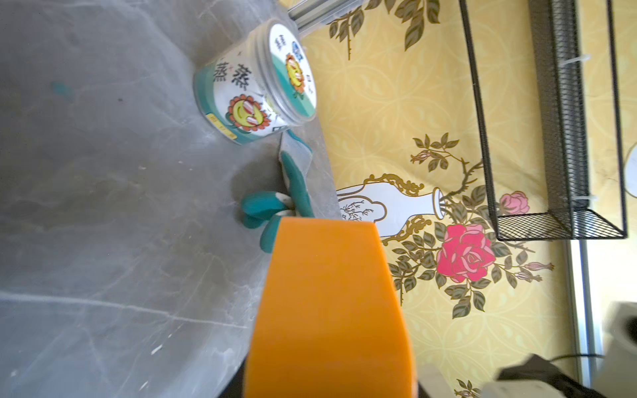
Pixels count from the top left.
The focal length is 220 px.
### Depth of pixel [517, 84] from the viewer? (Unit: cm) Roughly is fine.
about 38cm

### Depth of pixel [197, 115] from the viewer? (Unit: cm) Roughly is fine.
about 20cm

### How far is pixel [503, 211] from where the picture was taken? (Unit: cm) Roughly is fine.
about 43cm

